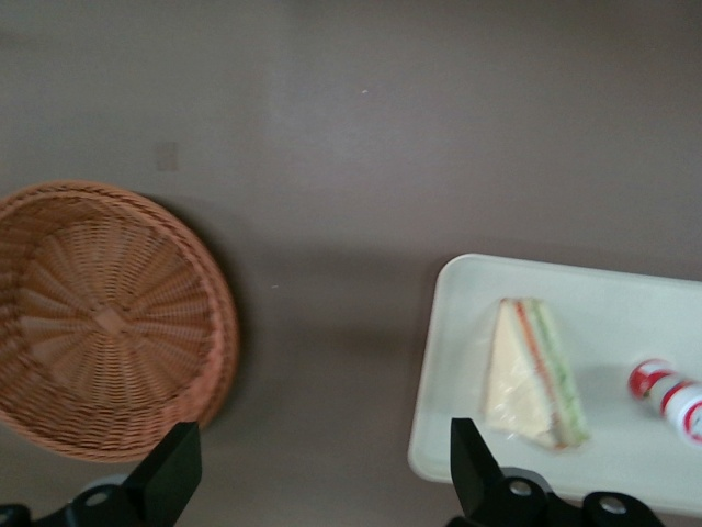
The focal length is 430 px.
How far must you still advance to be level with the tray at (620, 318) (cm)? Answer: The tray at (620, 318) is 28.8 cm ahead.
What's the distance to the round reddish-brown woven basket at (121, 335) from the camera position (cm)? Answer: 46.8 cm from the camera.
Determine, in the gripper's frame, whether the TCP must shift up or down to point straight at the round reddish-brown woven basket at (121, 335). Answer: Go down.
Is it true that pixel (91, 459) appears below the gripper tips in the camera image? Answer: Yes.
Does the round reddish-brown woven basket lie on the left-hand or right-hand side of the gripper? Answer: left
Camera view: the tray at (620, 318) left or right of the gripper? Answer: Should be right.
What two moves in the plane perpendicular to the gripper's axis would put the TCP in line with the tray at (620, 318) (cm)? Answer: Go 30.1 cm right and 4.9 cm down.
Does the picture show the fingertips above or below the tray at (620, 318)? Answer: In the picture, the fingertips are below the tray at (620, 318).
